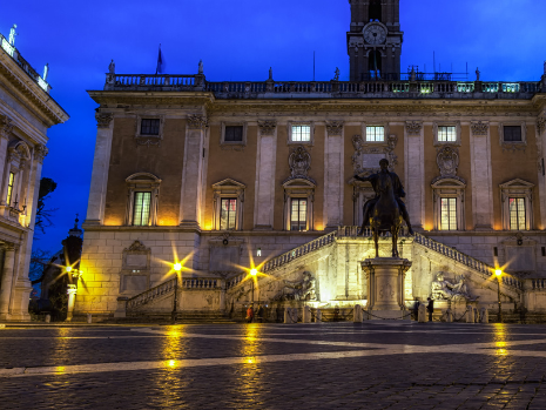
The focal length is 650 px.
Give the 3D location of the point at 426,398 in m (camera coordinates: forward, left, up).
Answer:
(5.39, -1.29, -1.61)

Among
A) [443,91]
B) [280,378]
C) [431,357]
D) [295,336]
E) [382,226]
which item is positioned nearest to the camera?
[280,378]

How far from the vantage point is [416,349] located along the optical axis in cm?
1103

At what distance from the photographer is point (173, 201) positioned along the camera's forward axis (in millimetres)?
44134

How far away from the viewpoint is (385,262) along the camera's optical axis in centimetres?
2451

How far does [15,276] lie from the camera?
38.9m

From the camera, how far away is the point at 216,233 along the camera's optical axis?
43932 mm

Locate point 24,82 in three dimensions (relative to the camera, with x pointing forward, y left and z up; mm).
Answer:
(37110, 13354, 6724)

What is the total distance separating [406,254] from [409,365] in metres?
28.4

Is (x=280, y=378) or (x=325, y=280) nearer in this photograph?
(x=280, y=378)

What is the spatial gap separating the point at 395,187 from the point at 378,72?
1352 inches

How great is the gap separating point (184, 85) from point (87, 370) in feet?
129

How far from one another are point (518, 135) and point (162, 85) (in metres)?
25.1

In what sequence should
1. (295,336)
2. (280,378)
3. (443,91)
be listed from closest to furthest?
(280,378)
(295,336)
(443,91)

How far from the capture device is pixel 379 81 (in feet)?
148

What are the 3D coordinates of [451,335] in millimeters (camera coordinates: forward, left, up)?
(15839, -4428, -3237)

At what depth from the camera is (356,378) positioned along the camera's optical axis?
693cm

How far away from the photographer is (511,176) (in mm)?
42386

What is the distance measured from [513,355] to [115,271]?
36693 mm

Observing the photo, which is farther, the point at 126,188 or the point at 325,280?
the point at 126,188

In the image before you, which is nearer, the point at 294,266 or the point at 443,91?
the point at 294,266

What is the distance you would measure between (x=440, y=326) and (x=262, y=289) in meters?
13.8

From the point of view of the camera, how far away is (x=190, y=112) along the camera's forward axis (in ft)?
147
